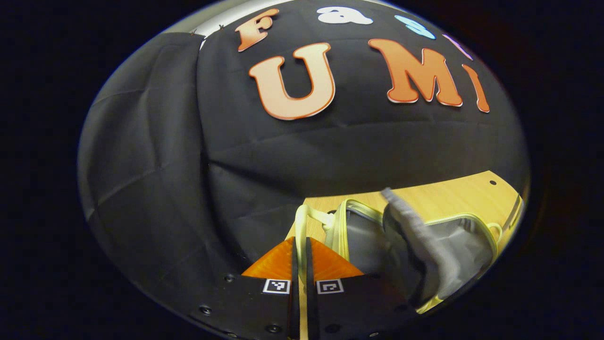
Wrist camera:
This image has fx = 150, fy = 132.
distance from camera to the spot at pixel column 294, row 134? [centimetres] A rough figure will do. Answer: 55 centimetres
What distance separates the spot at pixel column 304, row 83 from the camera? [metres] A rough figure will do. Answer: 0.45 metres
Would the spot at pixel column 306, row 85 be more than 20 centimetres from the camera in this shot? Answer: Yep
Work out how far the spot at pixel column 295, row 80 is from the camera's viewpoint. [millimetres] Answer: 449 millimetres
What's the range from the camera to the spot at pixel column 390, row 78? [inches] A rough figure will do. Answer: 14 inches
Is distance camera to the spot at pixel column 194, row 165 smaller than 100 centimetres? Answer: Yep
